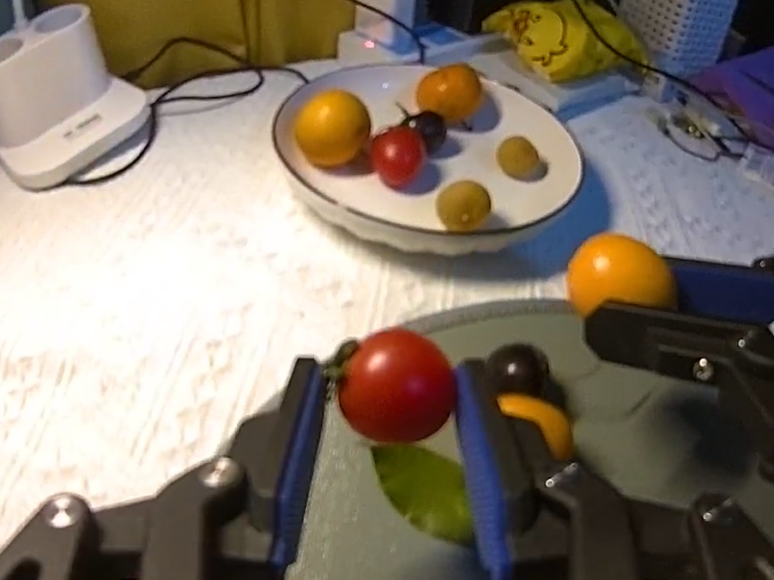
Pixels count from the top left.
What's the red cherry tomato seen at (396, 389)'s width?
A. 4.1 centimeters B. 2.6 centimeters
B
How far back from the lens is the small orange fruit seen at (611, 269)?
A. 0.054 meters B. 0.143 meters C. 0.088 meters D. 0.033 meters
B
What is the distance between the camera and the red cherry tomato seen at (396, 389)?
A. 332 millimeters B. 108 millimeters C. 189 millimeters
B
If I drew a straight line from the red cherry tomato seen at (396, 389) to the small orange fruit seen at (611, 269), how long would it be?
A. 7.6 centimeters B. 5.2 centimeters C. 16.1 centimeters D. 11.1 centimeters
A
